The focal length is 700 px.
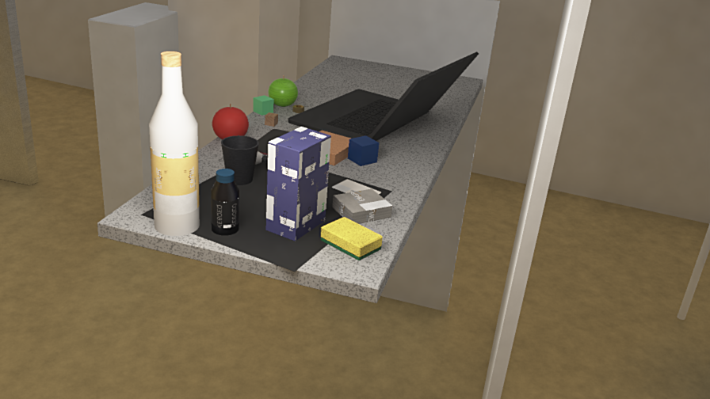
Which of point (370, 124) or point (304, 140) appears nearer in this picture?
point (304, 140)

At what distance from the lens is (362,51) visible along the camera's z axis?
7.412 ft

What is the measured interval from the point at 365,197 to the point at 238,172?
0.837 feet

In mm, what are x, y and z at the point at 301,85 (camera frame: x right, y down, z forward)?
(-151, -324, 1980)

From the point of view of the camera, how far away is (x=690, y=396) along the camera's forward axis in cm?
226.3

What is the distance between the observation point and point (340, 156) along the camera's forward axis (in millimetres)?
1505

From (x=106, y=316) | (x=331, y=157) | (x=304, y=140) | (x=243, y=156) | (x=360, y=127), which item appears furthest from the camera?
(x=106, y=316)

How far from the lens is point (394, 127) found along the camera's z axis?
1.68 meters

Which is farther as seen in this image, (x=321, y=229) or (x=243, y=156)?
(x=243, y=156)

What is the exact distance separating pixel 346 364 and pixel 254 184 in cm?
106.3

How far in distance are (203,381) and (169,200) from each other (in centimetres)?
114.5

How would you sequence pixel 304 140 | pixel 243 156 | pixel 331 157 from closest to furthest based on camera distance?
pixel 304 140
pixel 243 156
pixel 331 157

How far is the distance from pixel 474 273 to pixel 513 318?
182.3 centimetres

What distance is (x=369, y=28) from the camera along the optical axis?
7.288 ft

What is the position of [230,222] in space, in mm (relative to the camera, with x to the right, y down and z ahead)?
(-210, 40, 1185)

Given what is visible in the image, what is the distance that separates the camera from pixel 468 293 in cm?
269.5

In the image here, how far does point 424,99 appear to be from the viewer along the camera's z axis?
1679mm

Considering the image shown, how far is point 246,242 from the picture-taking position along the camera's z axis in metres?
1.18

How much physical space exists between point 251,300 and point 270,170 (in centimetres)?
145.1

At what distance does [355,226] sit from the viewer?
1.20 metres

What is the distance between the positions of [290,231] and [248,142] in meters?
0.28

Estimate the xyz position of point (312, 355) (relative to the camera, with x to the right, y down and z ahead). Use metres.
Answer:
(-0.139, 0.510, 2.291)

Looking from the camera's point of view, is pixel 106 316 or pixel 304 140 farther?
pixel 106 316
